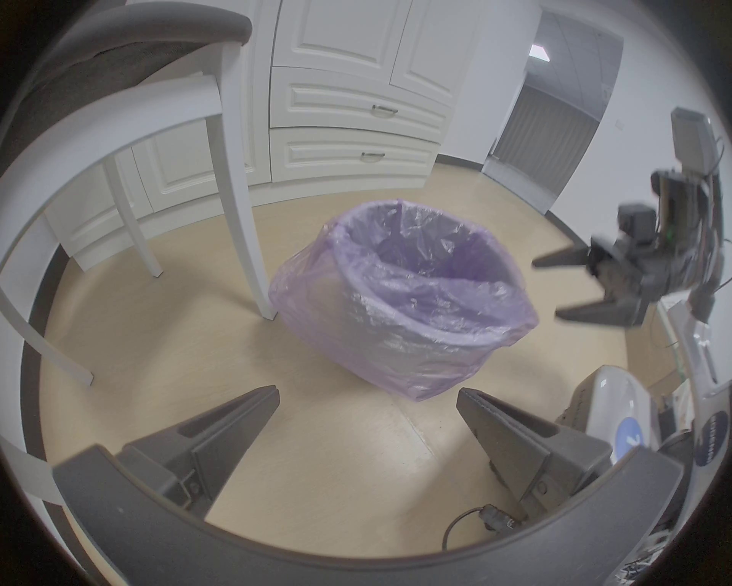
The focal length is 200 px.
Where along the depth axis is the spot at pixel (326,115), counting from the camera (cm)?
48.6cm

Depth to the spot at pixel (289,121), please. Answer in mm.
450mm

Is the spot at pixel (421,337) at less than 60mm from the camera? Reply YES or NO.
NO

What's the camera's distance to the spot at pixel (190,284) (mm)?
384mm

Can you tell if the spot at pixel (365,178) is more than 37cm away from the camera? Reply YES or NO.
YES

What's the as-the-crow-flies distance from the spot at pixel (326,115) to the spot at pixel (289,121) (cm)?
12.1cm

